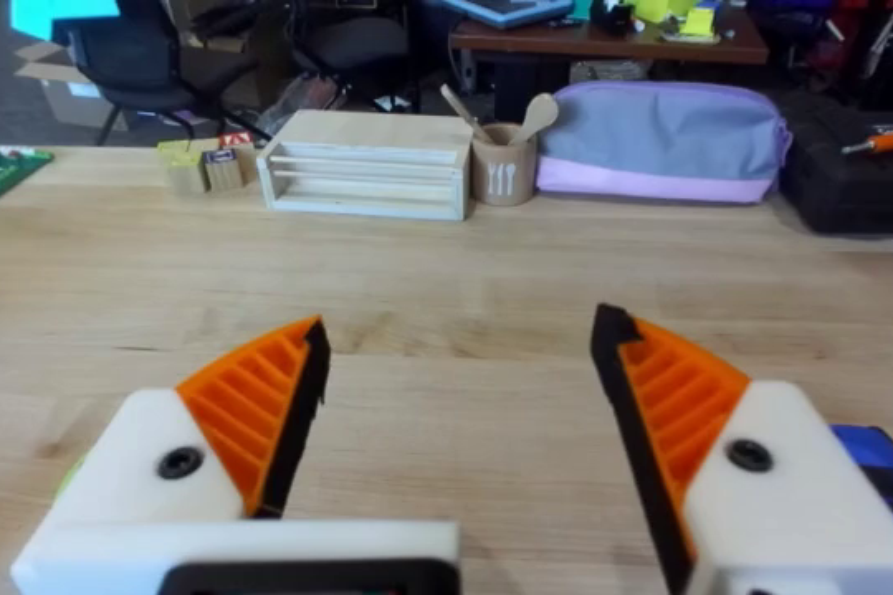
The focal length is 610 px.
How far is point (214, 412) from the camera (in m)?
0.134
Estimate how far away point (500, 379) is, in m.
0.398
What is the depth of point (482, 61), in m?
1.615
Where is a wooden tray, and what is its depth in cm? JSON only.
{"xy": [362, 162], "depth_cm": 55.2}
